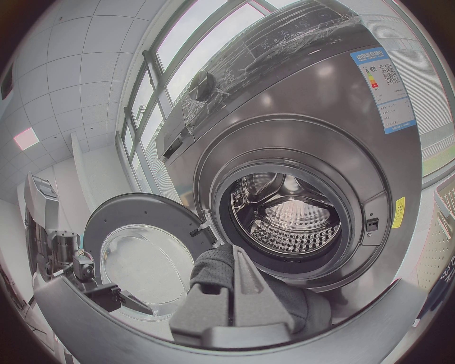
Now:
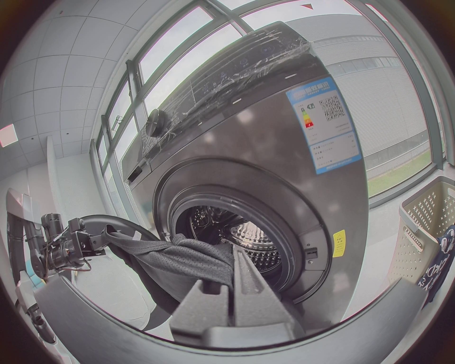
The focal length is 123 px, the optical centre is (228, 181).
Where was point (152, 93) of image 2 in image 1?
[173, 79]
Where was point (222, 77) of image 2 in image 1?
[284, 34]
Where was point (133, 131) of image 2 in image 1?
[158, 118]
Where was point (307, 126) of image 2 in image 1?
[373, 86]
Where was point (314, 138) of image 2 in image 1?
[380, 98]
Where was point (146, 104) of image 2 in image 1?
[168, 91]
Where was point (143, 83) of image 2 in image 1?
[164, 70]
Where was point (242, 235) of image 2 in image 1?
[277, 217]
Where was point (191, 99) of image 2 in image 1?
[248, 56]
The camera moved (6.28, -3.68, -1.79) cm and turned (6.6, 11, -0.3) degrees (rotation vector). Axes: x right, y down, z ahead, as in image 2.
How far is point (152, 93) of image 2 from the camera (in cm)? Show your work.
In image 1: (173, 79)
Lens distortion: too large to triangulate
Depth: about 119.5 cm
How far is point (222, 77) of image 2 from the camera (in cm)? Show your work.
In image 1: (284, 34)
Lens distortion: too large to triangulate
Depth: about 14.3 cm
